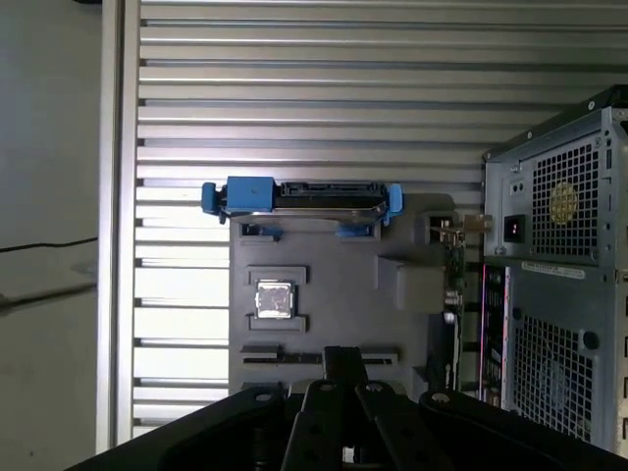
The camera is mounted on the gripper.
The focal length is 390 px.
What is the distance between the camera and the thin dark green ram stick at (456, 280)?
A) 302 millimeters B) 546 millimeters
-> A)
Given the grey plastic holder at (334, 255) and the open computer case at (559, 295), return the one closer to the camera.
A) the open computer case B) the grey plastic holder
-> A)
how far between the grey plastic holder at (334, 255) and the thin dark green ram stick at (456, 280)
A) 117 millimeters B) 64 millimeters
-> A)
How far does the open computer case at (559, 295) sit from the surface at (214, 428)?
A) 462 millimeters B) 248 millimeters C) 1599 millimeters D) 860 millimeters
-> B)
How much distance separates the camera from the surface at (577, 238)?
A) 122 millimeters B) 259 millimeters C) 550 millimeters
-> B)
Estimate the camera's range to the surface at (605, 163).
A) 103 millimeters B) 216 millimeters C) 454 millimeters
-> B)
I want to know how far the surface at (540, 260) is from the camera.
A) 154 millimeters B) 290 millimeters
-> B)
which one is more distant the surface at (15, 298) or the surface at (548, 146)
A) the surface at (548, 146) B) the surface at (15, 298)
-> B)
